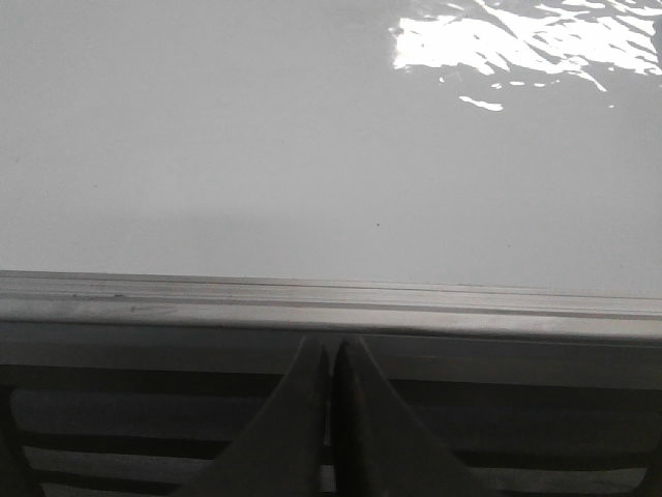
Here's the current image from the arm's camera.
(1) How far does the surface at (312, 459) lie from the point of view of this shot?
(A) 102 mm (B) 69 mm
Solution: B
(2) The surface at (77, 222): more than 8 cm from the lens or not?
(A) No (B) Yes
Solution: B
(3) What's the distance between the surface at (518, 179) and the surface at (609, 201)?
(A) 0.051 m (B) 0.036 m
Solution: B
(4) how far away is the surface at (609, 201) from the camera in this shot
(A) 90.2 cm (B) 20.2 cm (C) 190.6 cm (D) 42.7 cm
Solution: B
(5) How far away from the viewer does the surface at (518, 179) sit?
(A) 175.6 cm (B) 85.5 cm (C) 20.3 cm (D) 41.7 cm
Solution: C
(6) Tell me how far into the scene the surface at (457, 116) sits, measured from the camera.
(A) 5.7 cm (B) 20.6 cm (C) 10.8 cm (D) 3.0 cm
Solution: B
